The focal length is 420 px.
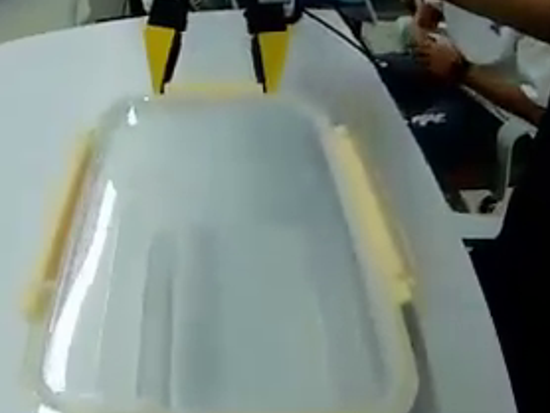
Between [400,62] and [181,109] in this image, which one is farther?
[400,62]

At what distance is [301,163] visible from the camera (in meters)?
0.252

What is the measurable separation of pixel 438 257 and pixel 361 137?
0.158 m

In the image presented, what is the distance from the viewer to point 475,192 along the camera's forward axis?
0.949 metres

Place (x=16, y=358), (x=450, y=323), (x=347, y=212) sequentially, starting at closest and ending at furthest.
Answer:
1. (x=347, y=212)
2. (x=16, y=358)
3. (x=450, y=323)

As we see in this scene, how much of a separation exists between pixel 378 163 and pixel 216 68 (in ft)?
0.828

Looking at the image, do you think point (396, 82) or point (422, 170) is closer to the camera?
point (422, 170)

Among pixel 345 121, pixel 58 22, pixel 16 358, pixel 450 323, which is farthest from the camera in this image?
pixel 58 22

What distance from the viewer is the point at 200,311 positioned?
0.212 metres

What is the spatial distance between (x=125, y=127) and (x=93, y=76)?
1.133 ft

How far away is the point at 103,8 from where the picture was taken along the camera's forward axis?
2489mm

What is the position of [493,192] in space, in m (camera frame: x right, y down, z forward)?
(0.548, -0.047, 0.943)

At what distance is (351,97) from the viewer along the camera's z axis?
479 millimetres

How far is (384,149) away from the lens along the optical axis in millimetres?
412

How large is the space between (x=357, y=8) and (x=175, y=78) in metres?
1.448

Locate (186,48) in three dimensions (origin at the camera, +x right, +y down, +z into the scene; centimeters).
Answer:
(-12.0, -23.1, 56.4)

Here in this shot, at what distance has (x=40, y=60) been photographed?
566 millimetres

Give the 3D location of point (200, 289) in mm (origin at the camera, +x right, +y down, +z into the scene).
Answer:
(-40, 45, 220)

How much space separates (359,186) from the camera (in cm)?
19.2

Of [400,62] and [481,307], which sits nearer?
[481,307]

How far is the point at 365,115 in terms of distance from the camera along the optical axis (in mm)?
453

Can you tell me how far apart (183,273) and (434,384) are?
17.8 centimetres

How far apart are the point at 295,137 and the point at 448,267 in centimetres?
16.6
